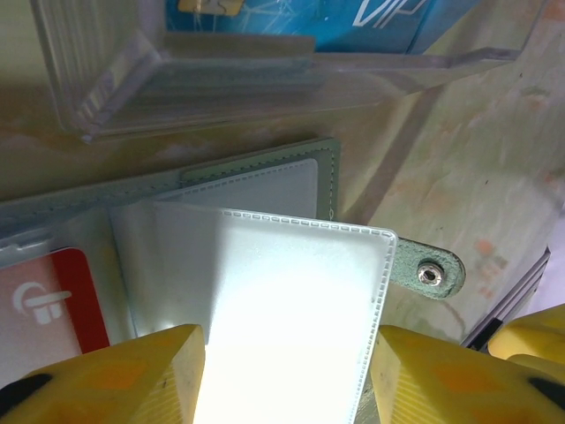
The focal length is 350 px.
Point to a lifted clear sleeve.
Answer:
(291, 300)

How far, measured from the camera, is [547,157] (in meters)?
0.344

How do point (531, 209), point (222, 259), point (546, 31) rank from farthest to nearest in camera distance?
point (531, 209)
point (546, 31)
point (222, 259)

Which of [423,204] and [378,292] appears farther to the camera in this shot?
[423,204]

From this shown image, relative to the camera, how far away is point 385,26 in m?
0.081

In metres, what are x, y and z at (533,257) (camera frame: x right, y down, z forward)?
(0.357, 0.065, 0.488)

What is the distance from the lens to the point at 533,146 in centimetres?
29.6

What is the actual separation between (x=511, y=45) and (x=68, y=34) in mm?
226

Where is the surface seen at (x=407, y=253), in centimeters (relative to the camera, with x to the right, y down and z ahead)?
(4.9, 1.6, 13.6)

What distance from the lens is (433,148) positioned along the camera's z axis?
17.6 cm

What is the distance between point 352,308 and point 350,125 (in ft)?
0.243

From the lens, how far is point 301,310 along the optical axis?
81 mm

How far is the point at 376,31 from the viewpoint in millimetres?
81

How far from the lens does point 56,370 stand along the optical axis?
6.7 cm

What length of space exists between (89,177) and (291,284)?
5.1 cm

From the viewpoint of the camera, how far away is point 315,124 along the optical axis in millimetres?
116

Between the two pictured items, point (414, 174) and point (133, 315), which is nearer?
point (133, 315)

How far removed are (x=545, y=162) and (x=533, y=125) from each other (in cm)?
9.2
